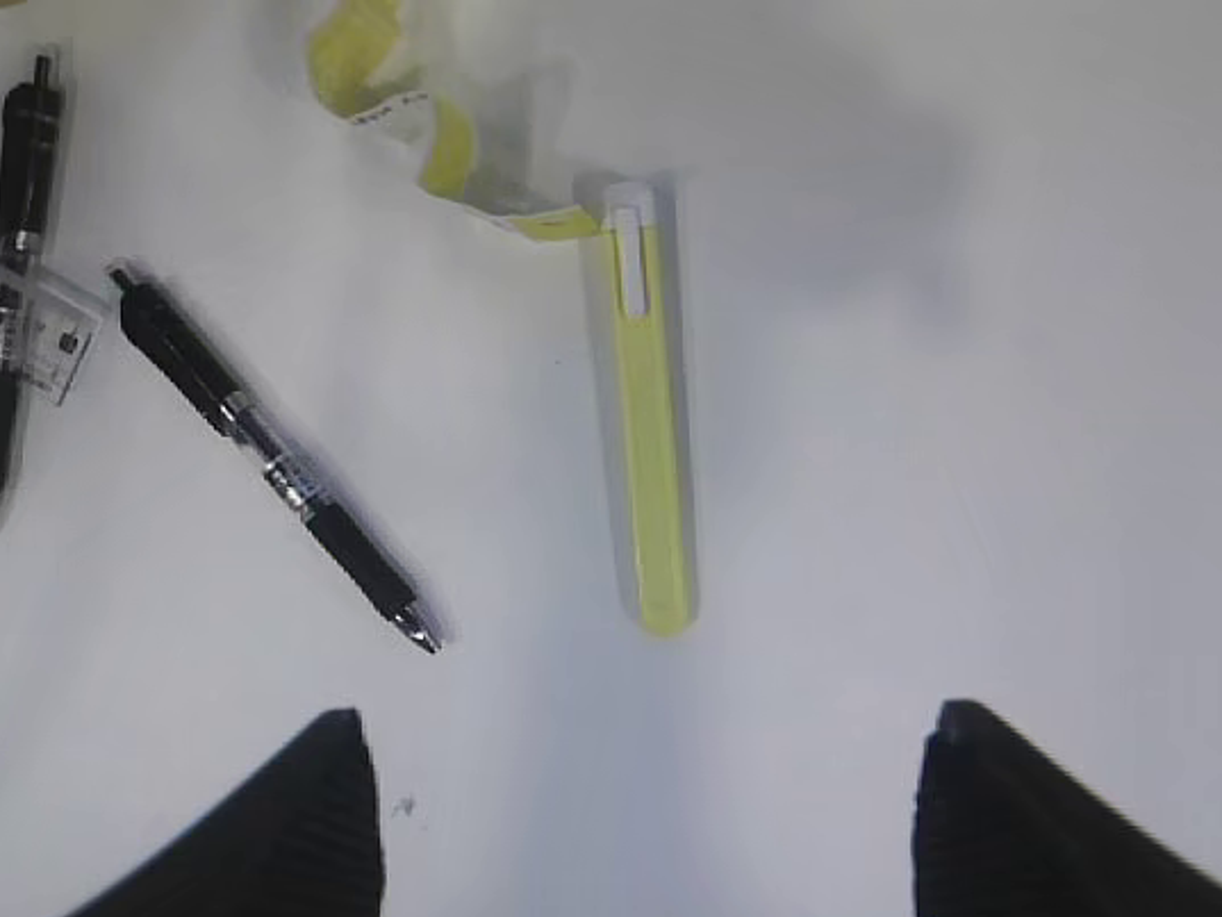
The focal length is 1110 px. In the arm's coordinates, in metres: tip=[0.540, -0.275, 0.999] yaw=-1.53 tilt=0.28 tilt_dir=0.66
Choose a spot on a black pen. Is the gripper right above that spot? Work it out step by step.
Black pen: at (153, 324)
Going straight down, the gripper lands at: (745, 451)
Offset right in the picture ≈ -0.175 m
Offset up in the picture ≈ 0.035 m
Picture right, in the arm's axes = (cos(yaw), sin(yaw)) = (cos(-1.53), sin(-1.53)) = (0.041, -0.999)
Picture up, in the arm's axes = (-sin(yaw), cos(yaw)) = (0.999, 0.041)
Move = offset right · picture right + offset up · picture up = -0.175 · (0.041, -0.999) + 0.035 · (0.999, 0.041) = (0.028, 0.176) m
Target = tip + move = (0.540, -0.275) + (0.028, 0.176) = (0.568, -0.099) m
Distance to move = √(0.028² + 0.176²) = 0.178 m
Lined up (within 0.02 m)? 0.178 ≥ 0.02, so no
